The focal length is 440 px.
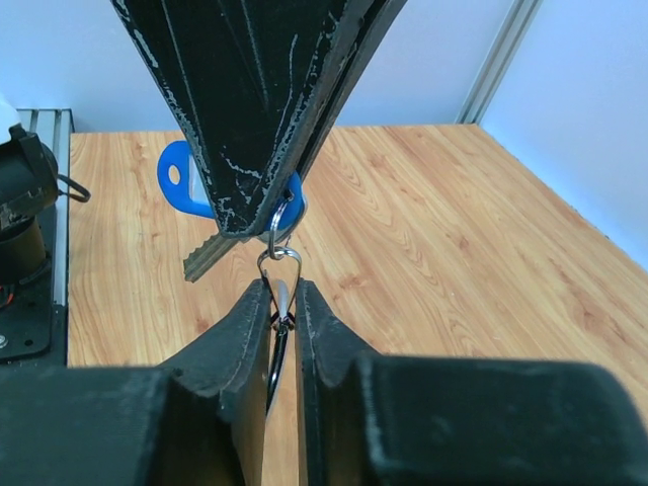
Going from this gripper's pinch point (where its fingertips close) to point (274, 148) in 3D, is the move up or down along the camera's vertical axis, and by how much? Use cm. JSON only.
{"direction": "up", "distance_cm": 4.0}

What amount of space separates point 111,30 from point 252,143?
575mm

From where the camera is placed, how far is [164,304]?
403 mm

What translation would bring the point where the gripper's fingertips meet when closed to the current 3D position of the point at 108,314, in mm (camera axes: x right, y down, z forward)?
(-177, 48, 232)

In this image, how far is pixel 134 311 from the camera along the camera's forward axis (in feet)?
1.276

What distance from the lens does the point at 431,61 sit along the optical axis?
774mm

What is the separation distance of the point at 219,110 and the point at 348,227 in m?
0.449

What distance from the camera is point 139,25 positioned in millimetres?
93

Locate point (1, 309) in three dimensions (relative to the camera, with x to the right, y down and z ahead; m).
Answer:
(-0.278, 0.057, 0.347)

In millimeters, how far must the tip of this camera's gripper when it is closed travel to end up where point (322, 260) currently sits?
348

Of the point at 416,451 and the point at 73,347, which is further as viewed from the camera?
the point at 73,347

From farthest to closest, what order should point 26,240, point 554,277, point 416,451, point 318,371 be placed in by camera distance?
1. point 554,277
2. point 26,240
3. point 318,371
4. point 416,451

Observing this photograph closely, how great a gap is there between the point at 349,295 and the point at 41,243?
30.4 cm

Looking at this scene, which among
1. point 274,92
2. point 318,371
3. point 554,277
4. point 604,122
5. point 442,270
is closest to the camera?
point 318,371

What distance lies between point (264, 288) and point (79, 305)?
1.073ft

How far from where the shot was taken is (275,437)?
0.340 metres

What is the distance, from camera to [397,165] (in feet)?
2.241

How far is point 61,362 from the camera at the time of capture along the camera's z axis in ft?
1.104

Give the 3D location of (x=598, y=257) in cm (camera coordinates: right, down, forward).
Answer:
(37.0, 2.0, 62.2)

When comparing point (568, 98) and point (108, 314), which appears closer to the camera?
point (108, 314)

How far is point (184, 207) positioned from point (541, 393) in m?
0.112

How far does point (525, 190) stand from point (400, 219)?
0.259 m

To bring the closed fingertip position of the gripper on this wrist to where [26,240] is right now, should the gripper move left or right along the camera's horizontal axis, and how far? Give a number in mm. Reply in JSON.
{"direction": "left", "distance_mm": 232}

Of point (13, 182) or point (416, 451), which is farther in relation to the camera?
point (13, 182)

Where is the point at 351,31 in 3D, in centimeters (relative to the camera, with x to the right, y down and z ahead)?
(0.5, -4.2, 8.8)

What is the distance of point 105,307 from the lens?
38.5cm

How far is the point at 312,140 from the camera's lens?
110 millimetres
